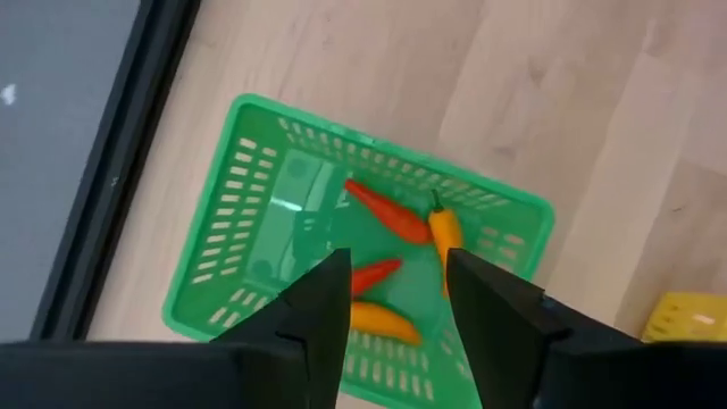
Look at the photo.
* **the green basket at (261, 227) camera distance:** 21.8 cm
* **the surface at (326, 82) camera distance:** 21.7 cm
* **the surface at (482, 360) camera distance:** 8.2 cm
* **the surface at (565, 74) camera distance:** 21.5 cm
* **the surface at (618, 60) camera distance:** 21.5 cm
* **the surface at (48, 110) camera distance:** 21.6 cm
